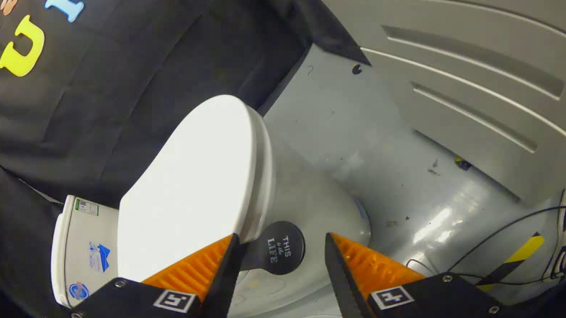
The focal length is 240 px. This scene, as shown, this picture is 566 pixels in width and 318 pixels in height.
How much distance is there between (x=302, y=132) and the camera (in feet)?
2.612

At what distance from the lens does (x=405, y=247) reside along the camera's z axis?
447 millimetres

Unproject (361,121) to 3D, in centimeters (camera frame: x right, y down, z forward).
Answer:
(22.6, -12.2, 64.2)

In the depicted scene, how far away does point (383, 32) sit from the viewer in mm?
231

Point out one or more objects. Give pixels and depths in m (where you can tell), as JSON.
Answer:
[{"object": "tank", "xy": [81, 250]}, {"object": "grey ribbed wall panel", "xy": [465, 38], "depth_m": 0.132}, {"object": "bowl", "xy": [315, 211]}]

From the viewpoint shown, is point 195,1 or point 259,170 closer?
point 259,170

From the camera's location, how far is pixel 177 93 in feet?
3.104

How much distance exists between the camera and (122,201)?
0.468m

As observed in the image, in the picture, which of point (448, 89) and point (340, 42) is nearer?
point (448, 89)

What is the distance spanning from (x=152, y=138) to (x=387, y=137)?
991 mm

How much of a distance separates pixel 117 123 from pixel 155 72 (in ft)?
1.062

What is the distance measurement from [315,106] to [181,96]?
1.981ft

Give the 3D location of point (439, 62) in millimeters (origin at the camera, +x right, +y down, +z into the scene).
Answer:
(176, -120, 199)

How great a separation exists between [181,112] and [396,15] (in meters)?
1.013

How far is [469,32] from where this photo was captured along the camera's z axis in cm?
12.0

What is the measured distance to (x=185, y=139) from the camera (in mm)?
360

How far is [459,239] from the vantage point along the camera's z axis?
1.194 ft
